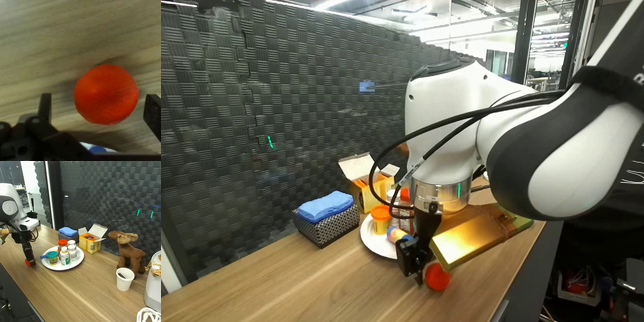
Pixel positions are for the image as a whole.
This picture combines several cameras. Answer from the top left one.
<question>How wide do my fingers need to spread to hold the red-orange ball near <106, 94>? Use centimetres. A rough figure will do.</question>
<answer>4 cm.</answer>
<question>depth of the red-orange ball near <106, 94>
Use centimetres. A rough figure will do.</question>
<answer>13 cm.</answer>
